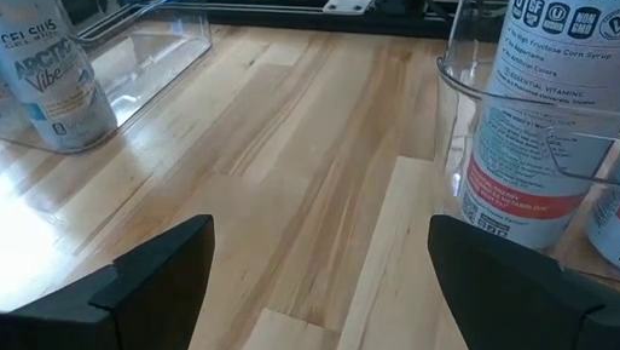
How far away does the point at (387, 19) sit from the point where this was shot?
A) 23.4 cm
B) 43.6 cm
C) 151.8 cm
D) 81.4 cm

B

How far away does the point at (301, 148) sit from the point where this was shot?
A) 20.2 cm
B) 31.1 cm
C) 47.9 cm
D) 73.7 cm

B

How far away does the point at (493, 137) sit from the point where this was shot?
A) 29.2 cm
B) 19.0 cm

B

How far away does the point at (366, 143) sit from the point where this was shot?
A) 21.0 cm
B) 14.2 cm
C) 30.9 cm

C

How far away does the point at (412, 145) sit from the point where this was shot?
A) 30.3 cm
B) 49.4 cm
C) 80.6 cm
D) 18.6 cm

A

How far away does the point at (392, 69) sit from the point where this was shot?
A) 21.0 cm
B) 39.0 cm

B

